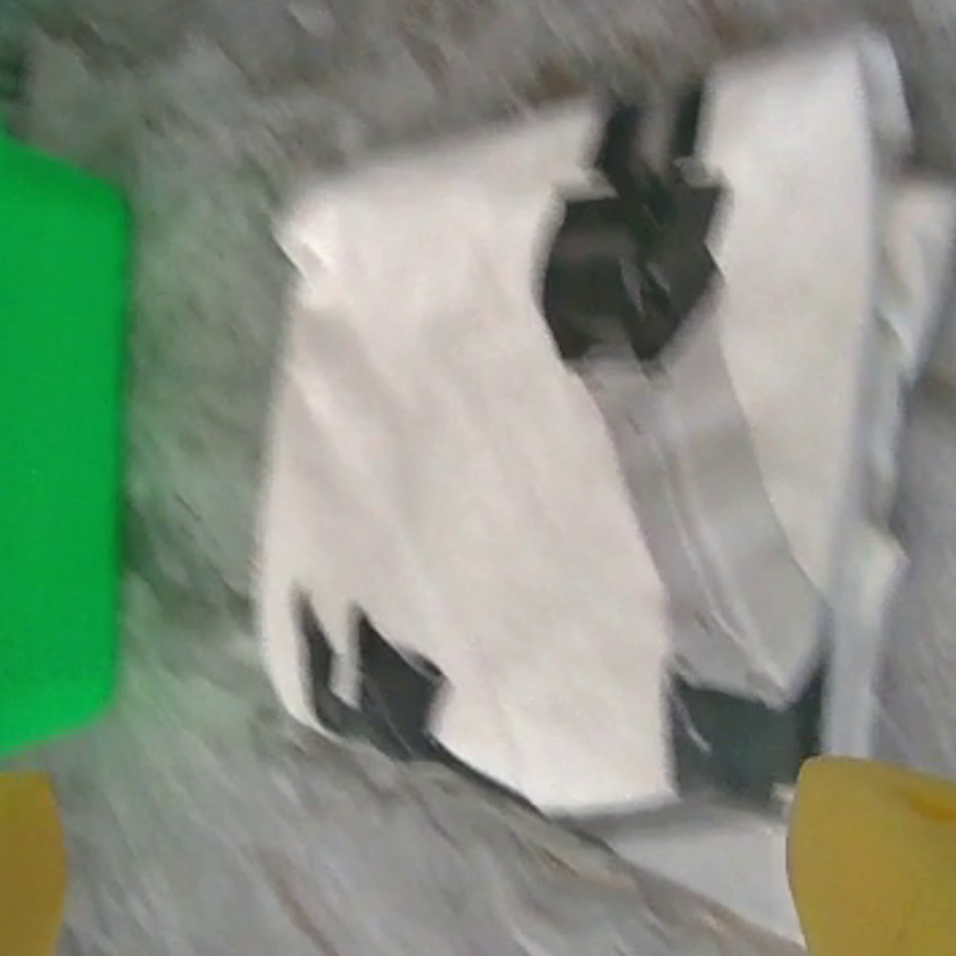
Operator: If I wanted my jaws lined up with the cloth located at <617, 557>, how far would I slide sideways? In centimeters, please. Round it. Format: JSON Positive means right.
Robot: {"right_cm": 6}
Operator: How far does the hand have to reach forward to get level with the cloth located at <617, 557>? In centimeters, please. Round it. Format: JSON
Robot: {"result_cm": 18}
